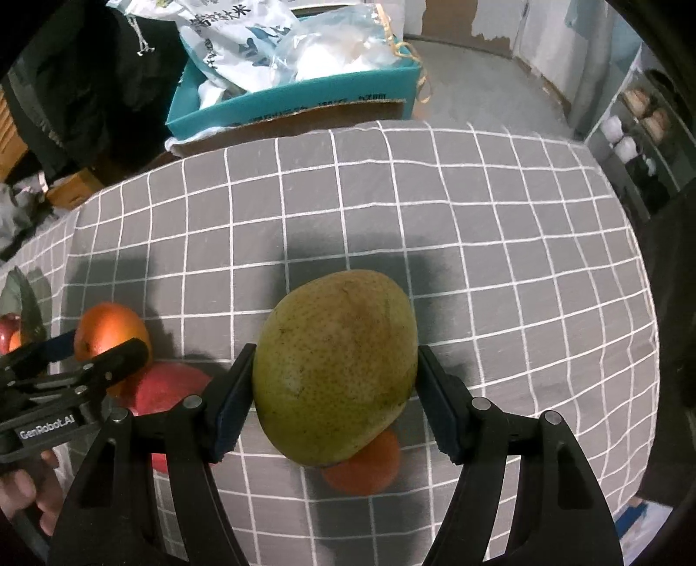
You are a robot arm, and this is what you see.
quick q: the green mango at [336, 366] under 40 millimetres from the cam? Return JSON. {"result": false}
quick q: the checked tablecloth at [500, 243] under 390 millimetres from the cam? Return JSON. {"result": true}
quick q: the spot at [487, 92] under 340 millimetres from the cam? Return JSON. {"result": false}
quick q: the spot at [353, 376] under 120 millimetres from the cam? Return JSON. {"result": true}
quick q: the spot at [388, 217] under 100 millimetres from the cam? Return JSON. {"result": false}
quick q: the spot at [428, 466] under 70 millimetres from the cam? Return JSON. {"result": false}
